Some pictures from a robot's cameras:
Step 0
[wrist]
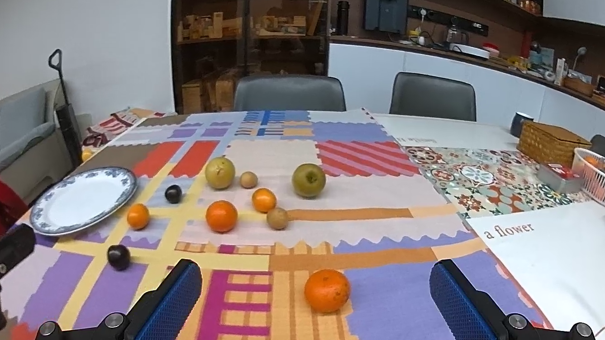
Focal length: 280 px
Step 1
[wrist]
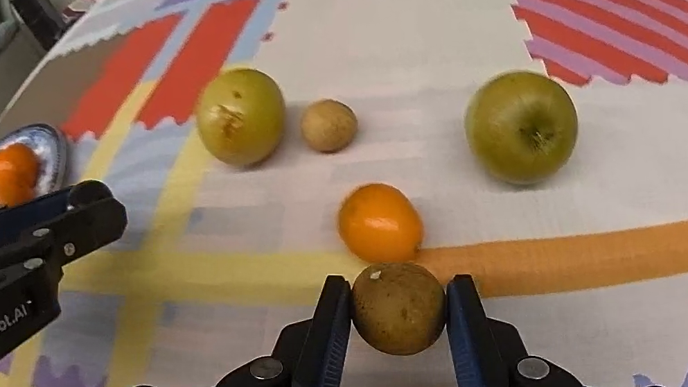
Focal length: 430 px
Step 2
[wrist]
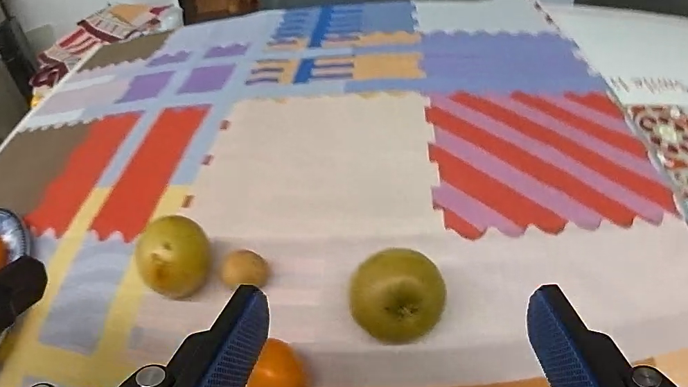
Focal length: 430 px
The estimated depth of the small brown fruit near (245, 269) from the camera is 22.7 cm.
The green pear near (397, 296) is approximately 4.7 cm in width.
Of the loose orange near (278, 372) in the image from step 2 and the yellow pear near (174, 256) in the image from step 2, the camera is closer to the loose orange.
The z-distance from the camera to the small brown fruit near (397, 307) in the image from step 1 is 10.4 cm.
